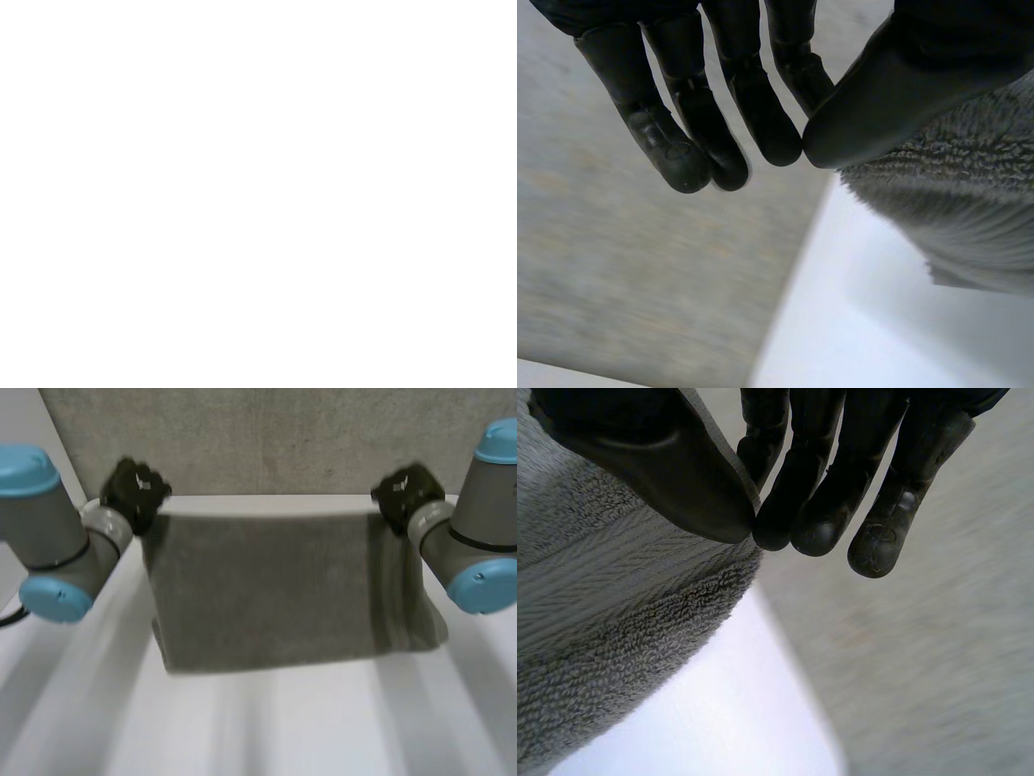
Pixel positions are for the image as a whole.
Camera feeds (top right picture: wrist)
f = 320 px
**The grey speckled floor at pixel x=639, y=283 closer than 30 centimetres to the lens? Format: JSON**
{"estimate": false}

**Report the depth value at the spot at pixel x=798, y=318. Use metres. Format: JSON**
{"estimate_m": 0.544}

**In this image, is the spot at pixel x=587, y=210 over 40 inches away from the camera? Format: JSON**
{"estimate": false}

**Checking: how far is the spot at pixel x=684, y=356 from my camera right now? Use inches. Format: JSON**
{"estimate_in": 22.0}

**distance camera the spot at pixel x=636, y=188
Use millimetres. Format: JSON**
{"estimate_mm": 522}

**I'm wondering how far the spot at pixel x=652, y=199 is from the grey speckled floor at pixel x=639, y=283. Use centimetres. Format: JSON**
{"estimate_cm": 14.3}

